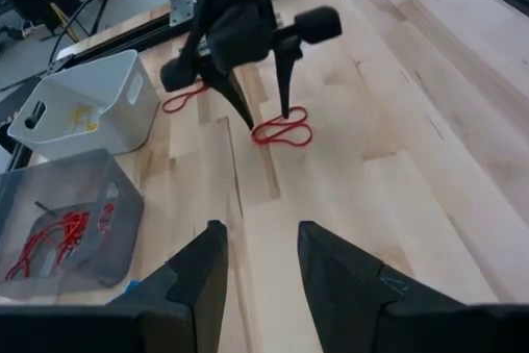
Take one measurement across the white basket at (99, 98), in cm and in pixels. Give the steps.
Actual size ≈ 21.3 cm
Opposite edges: (15, 138), (155, 91)
Apparent size = √((155 - 15)² + (138 - 91)²) = 148 px
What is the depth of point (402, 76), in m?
0.390
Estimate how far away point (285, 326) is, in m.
0.276
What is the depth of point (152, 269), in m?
0.355
